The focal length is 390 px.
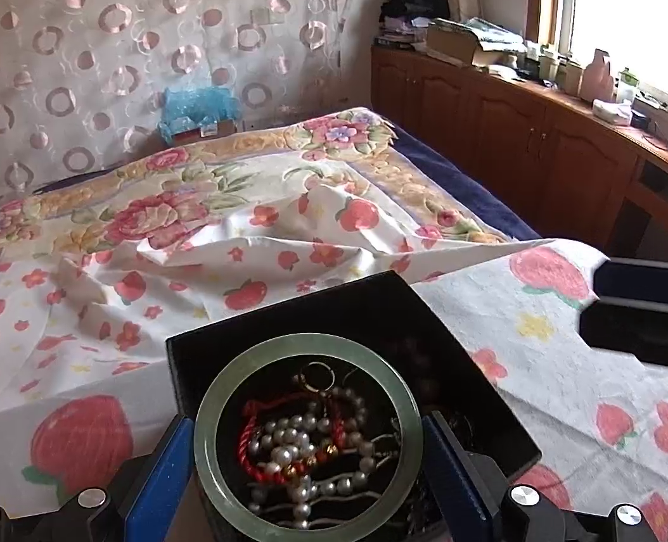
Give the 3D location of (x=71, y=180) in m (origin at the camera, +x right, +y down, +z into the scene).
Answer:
(-0.865, -0.333, 1.073)

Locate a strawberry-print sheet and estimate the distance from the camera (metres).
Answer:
(595, 383), 0.221 metres

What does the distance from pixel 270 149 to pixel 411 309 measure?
3.553 ft

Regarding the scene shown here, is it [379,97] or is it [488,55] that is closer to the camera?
[488,55]

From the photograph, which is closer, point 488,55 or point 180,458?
point 180,458

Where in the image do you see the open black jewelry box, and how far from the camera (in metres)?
(494, 396), 0.153 metres

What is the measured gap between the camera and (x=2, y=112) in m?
1.202

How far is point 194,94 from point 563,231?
5.636 feet

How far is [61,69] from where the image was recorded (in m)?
1.269

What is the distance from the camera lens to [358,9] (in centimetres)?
175.9

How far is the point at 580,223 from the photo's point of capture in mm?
1195

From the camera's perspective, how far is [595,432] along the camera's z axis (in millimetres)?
191

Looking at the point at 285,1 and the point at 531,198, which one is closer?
the point at 531,198

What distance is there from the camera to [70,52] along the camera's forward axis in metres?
1.248

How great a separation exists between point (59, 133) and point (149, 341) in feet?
5.110

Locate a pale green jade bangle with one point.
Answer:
[208, 427]

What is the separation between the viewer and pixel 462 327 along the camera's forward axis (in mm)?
261

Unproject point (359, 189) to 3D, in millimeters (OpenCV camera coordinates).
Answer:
(68, -214, 1000)

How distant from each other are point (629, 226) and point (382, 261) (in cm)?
114.5

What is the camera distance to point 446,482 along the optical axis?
8.7 centimetres
